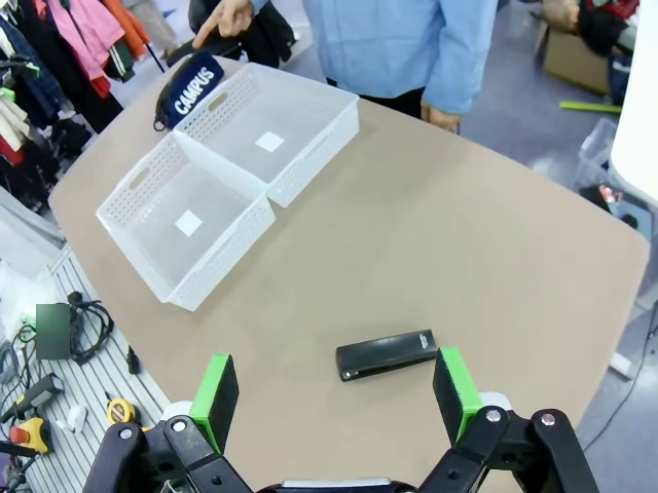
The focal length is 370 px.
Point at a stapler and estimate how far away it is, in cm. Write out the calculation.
Location: (386, 354)
Endpoints: (337, 365), (434, 341)
Span in pixels = sqrt((434 - 337)^2 + (365 - 341)^2) = 100 px
Physical span ≈ 11.3 cm
Depth = focal length * physical span / span in pixels = 370 * 11.3 / 100 = 41.8 cm
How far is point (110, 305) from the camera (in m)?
0.582
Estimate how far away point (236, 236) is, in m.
0.516
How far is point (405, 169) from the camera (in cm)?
55.9
